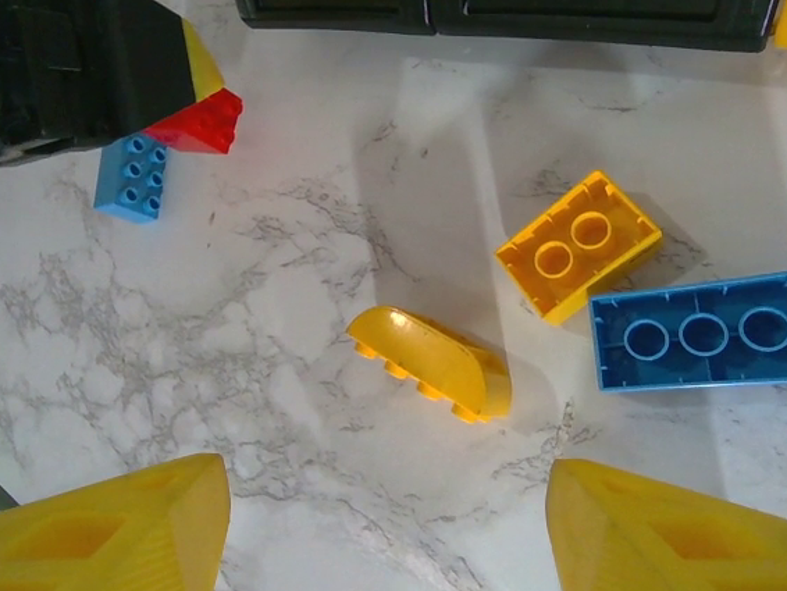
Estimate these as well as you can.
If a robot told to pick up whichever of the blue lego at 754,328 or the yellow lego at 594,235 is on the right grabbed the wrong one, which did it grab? the yellow lego
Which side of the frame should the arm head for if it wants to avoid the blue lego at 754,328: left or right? left
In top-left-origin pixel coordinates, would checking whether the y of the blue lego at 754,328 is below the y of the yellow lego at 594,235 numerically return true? no
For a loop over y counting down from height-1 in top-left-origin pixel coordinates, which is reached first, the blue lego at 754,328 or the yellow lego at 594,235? the blue lego
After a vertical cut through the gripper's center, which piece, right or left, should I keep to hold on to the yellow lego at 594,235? right
